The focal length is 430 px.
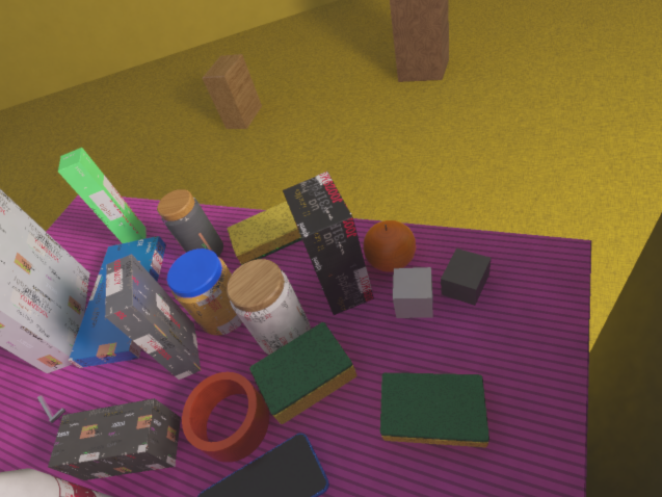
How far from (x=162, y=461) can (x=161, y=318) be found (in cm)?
17.0

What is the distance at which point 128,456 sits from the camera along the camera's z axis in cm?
47.8

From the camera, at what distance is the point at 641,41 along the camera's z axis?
1.860 m

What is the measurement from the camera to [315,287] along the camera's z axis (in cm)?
65.3

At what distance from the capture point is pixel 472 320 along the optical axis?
1.855 ft

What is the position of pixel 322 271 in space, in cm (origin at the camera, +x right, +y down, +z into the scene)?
(-1.1, 3.0, 54.0)

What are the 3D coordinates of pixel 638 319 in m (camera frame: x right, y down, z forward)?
(0.388, 0.091, 0.574)

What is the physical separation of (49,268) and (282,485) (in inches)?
19.81

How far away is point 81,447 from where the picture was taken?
48.7cm

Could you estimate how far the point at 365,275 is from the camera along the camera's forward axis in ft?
1.877

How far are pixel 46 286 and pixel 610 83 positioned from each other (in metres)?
1.966

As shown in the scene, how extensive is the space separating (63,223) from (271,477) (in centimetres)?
73.8

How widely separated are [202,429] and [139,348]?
18.9 cm

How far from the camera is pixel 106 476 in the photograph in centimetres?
52.6

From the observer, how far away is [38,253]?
0.662 m

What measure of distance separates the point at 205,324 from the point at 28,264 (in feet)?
0.953

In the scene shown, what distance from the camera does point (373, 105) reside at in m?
2.005

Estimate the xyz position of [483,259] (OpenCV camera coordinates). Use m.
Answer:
(0.197, 0.015, 0.577)
